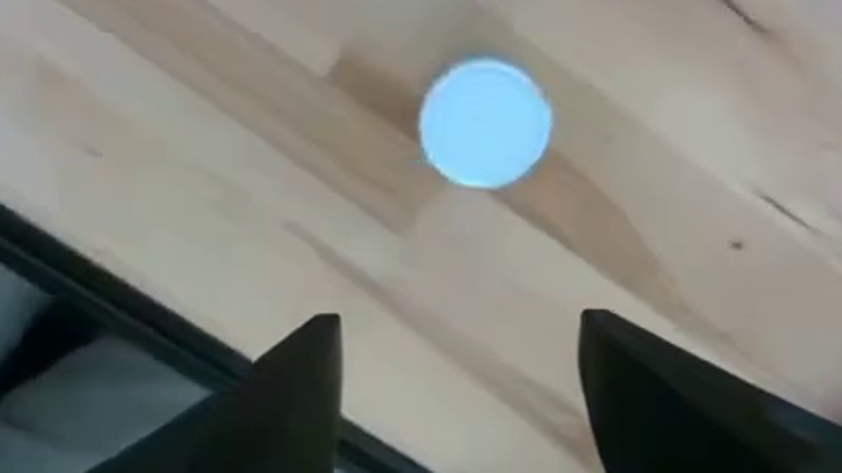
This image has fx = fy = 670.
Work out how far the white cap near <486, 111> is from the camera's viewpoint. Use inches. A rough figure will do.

Estimated at 5 inches.

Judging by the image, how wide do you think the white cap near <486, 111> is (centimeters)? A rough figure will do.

Approximately 3 centimeters.

